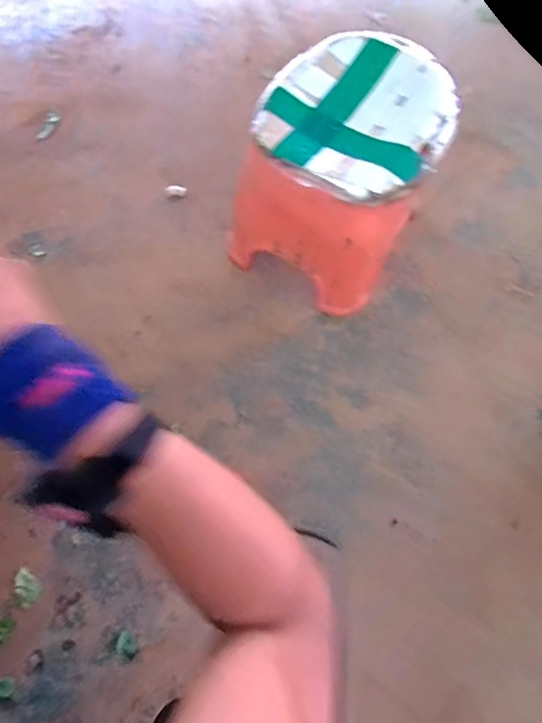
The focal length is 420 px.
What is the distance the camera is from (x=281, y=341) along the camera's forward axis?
0.682 metres

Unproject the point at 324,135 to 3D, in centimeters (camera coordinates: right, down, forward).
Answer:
(6.8, -28.7, 53.1)

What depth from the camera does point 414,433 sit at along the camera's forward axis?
646mm

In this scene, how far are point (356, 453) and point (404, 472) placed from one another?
0.075 m

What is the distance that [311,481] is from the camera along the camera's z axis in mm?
605

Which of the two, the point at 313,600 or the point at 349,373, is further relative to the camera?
the point at 349,373

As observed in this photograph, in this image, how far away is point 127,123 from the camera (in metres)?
0.835

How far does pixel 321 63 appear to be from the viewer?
56.7 cm

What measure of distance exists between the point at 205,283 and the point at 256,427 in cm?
26.4

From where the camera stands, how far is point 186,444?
27.5 centimetres

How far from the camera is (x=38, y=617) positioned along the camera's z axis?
0.547 meters

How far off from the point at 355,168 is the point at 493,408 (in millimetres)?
433

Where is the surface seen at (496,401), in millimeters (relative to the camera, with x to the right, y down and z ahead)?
(363, 64, 674)

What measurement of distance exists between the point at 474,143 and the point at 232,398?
0.682m

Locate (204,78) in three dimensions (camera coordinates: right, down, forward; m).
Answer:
(-0.140, -0.595, 0.879)

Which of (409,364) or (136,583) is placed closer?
(136,583)

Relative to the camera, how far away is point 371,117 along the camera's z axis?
0.543m

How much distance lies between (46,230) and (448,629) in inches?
35.83

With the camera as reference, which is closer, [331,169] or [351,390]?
[331,169]

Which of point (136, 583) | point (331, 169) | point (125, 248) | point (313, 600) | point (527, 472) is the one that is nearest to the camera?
point (313, 600)

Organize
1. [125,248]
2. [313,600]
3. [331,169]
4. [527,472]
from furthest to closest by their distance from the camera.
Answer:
[125,248], [527,472], [331,169], [313,600]

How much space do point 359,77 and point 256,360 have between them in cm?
42.1

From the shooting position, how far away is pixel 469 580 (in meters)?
0.595
